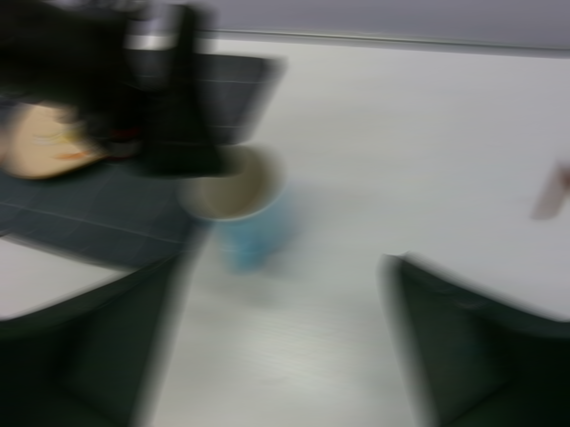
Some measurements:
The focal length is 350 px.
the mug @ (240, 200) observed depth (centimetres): 36.1
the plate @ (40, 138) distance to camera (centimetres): 51.5
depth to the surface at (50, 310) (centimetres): 8.5
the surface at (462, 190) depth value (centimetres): 38.0
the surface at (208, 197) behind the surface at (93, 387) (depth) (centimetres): 24.4
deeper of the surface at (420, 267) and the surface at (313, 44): surface at (313, 44)
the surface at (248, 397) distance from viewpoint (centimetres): 31.0
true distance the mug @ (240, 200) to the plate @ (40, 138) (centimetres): 36.5
